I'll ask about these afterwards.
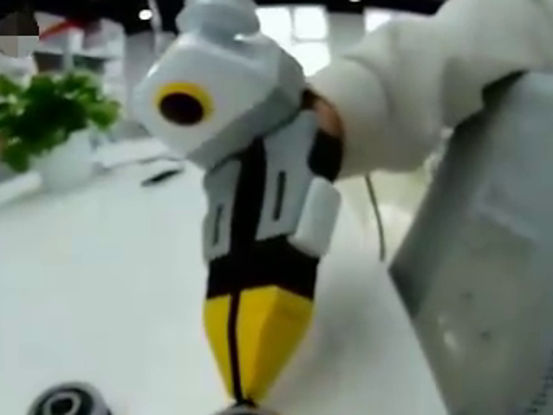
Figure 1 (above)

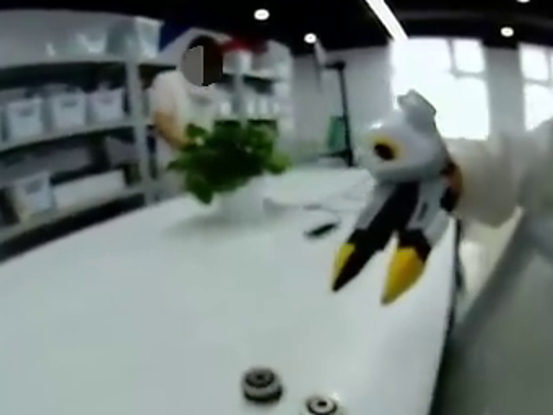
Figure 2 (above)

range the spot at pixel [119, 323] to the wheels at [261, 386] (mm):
288
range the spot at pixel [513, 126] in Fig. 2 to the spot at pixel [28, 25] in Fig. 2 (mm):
5829
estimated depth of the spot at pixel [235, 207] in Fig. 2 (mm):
1016
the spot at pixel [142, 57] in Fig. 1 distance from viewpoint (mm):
4601
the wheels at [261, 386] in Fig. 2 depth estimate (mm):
309
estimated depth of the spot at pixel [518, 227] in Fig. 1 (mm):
185
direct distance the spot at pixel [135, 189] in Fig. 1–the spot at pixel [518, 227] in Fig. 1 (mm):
590
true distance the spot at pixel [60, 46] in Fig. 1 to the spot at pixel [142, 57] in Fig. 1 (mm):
1927
